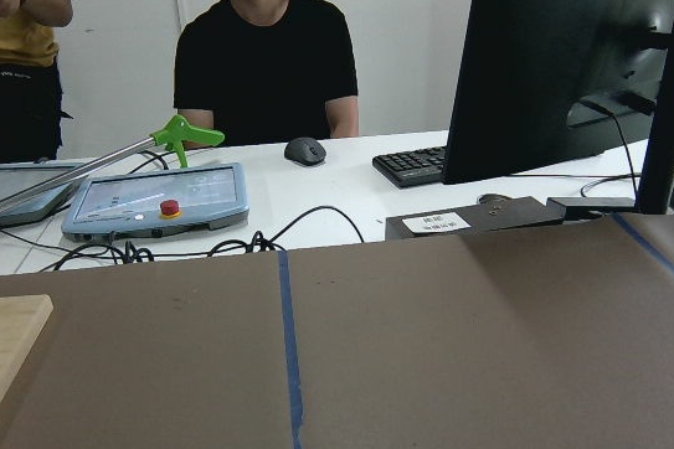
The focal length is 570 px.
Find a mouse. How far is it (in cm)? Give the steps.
Position in the image: (302, 149)
Opposite edges: (284, 151), (324, 151)
Apparent size = 324 - 284 = 40 px
Real size ≈ 8.6 cm
Distance = focal length · real size / apparent size = 570 · 8.6 / 40 = 122.5 cm
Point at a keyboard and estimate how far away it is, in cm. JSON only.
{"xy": [407, 168], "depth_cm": 109.6}
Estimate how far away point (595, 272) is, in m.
0.594
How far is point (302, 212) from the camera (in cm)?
97.7
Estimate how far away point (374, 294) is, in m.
0.572
